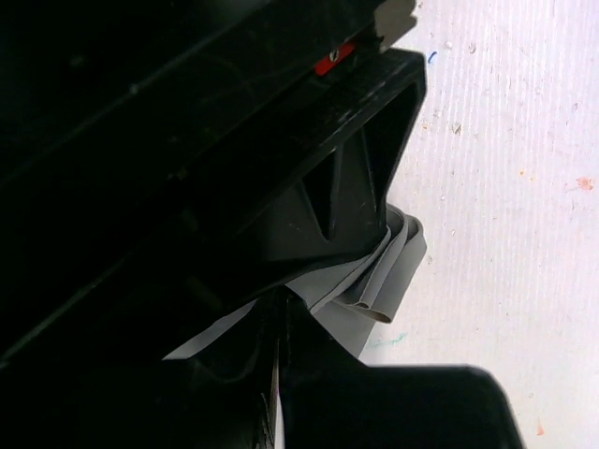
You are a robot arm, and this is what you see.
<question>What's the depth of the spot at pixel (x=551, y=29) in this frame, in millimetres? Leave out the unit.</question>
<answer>152</answer>
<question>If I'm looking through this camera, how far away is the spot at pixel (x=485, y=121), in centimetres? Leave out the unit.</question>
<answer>15.5</answer>
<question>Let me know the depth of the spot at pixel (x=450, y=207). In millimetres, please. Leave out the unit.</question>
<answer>160</answer>
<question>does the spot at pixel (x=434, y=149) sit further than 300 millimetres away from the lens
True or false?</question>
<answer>false</answer>
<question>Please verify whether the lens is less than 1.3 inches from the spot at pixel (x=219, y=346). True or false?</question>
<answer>false</answer>
